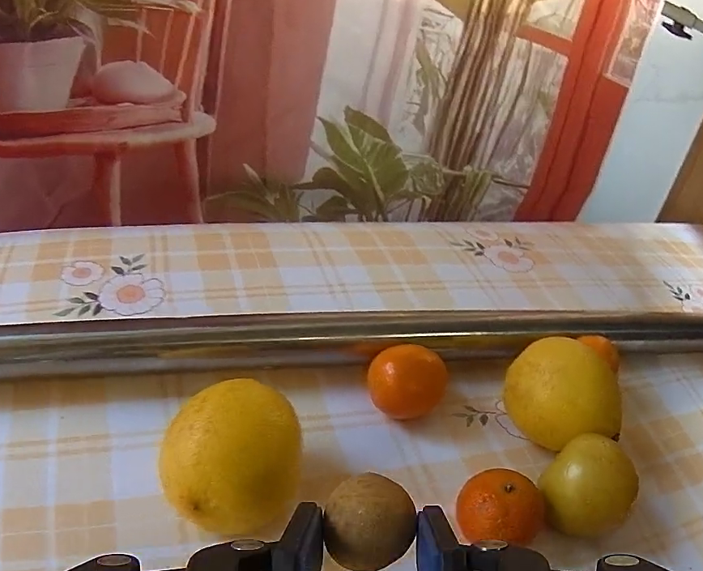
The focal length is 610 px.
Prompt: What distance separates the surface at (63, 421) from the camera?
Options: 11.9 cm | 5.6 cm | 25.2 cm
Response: 25.2 cm

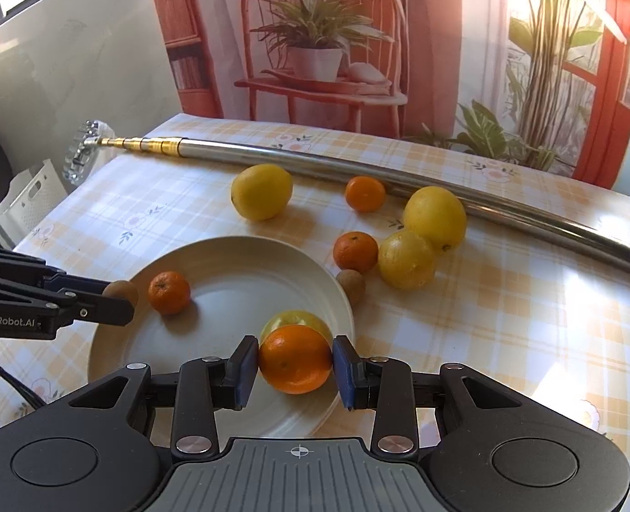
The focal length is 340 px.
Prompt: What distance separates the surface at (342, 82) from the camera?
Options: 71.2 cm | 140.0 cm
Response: 71.2 cm

